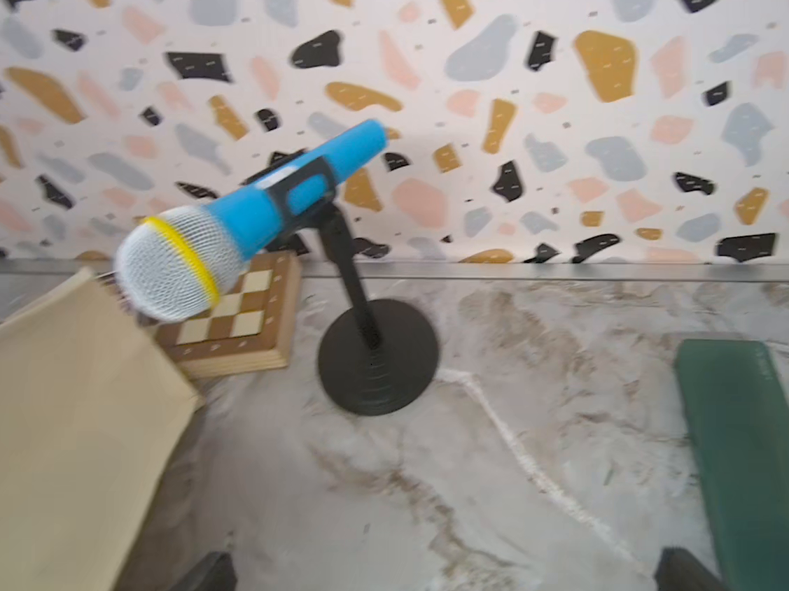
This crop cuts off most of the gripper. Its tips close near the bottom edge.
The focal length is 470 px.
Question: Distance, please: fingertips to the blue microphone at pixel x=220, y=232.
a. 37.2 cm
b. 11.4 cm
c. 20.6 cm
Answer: c.

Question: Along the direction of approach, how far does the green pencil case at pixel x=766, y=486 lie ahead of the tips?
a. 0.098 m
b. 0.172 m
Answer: b.

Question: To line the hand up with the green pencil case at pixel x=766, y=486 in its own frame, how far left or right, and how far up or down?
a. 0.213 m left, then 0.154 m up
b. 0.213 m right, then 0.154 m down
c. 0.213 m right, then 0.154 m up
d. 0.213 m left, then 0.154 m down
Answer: b.

